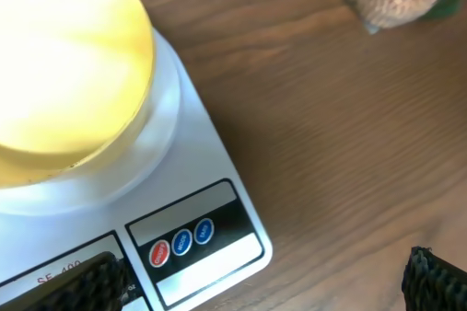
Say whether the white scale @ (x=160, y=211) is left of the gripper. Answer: yes
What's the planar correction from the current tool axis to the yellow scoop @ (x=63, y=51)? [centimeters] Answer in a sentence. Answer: Correction is 11.1 cm left and 5.7 cm up.
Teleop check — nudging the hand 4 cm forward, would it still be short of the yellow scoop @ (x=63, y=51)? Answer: yes
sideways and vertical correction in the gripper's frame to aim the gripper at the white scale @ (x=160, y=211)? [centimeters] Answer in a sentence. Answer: The gripper should go 6.3 cm left and 3.1 cm down.
